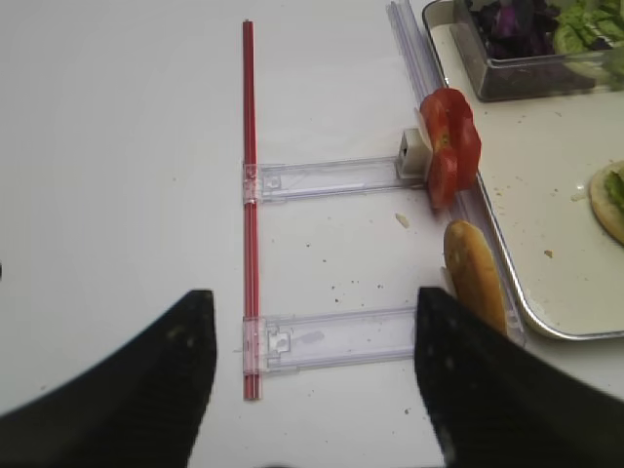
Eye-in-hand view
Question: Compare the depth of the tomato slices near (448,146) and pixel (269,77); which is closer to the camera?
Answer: The tomato slices near (448,146) sits closer.

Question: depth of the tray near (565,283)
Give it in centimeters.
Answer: I'd say 34.9 centimeters.

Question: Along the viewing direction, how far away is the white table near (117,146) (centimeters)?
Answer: Looks like 43.8 centimeters.

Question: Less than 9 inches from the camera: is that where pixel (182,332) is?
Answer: Yep.

